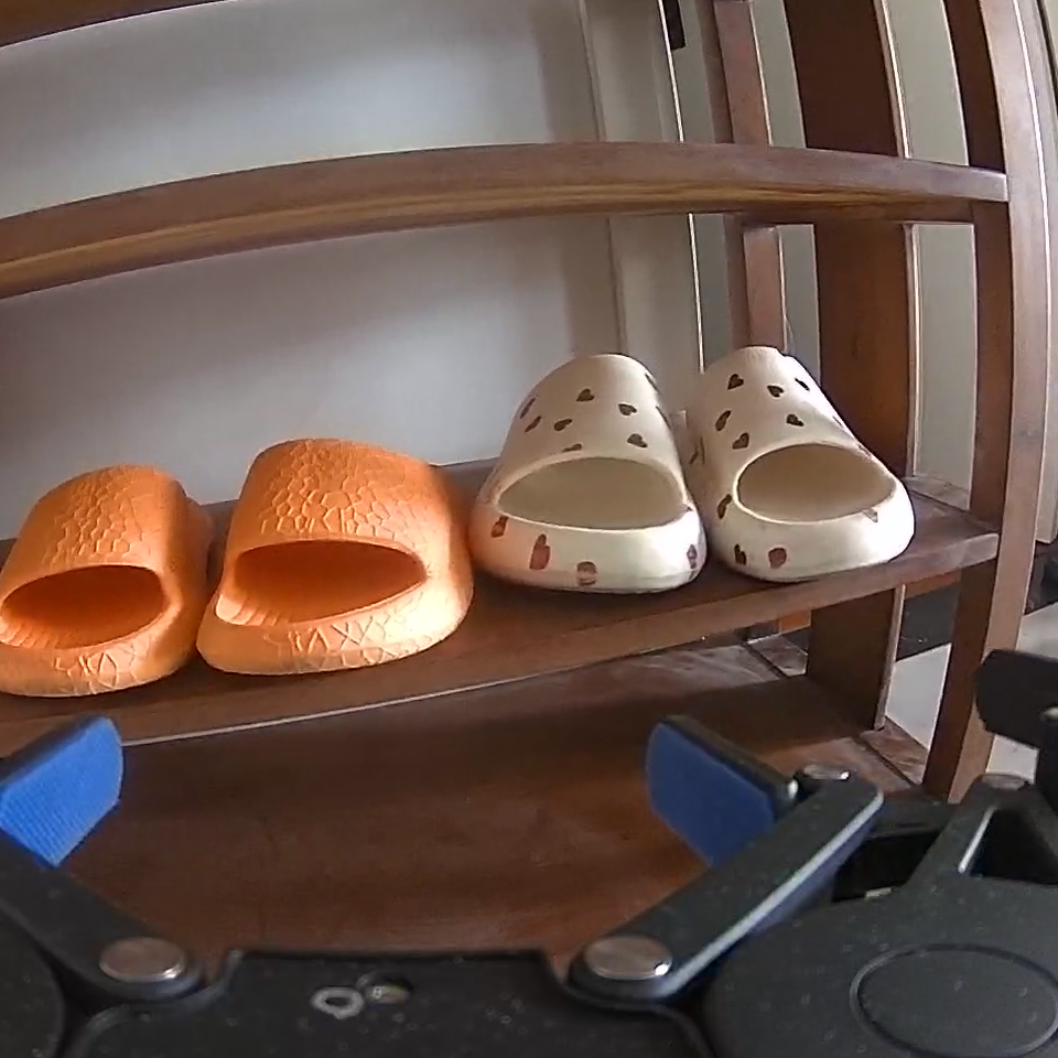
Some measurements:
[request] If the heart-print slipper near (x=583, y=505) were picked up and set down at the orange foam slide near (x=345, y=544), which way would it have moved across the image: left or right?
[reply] left
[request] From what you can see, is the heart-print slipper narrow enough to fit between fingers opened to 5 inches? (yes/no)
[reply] yes
